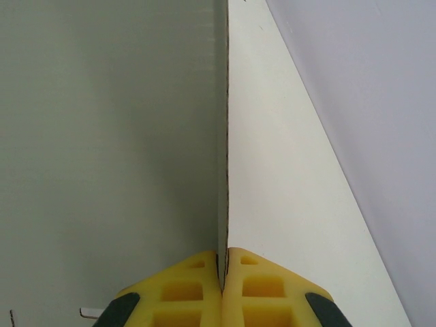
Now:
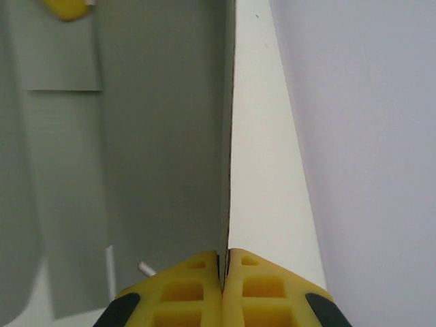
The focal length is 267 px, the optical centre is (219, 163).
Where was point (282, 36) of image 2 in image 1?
[279, 17]
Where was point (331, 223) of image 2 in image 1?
[381, 212]
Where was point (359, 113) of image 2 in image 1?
[384, 77]
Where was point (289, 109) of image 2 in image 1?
[302, 92]
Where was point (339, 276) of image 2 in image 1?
[406, 274]
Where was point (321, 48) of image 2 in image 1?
[324, 17]
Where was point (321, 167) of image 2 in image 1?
[355, 148]
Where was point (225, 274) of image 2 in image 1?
on the gripper
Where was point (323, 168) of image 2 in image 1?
[358, 150]
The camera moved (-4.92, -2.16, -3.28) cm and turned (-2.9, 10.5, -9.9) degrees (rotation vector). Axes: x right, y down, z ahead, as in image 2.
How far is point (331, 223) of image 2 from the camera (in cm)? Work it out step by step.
Match in image 1: (381, 212)
Lens distortion: small
Corrected for the turn = (381, 212) rotated by (2.9, -10.5, 9.9) degrees = (311, 215)
Disparity in x = 311 - 331 = -20 px
Pixels from centre = 311 - 219 = 92 px
Depth = (focal length * move right - pixels from centre * move ahead) / disparity = (267 * (-4.92) - 92 * (-3.28)) / (-20) = (-1313.64 - (-301.76)) / (-20) = -1011.88 / (-20) = 50.6 cm
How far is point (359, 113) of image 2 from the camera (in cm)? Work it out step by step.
Match in image 1: (384, 77)
Lens distortion: small
Corrected for the turn = (384, 77) rotated by (2.9, -10.5, 9.9) degrees = (337, 94)
Disparity in x = 337 - 359 = -22 px
Pixels from centre = 337 - 219 = 118 px
Depth = (focal length * move right - pixels from centre * move ahead) / disparity = (267 * (-4.92) - 118 * (-3.28)) / (-22) = (-1313.64 - (-387.04)) / (-22) = -926.6 / (-22) = 42.1 cm
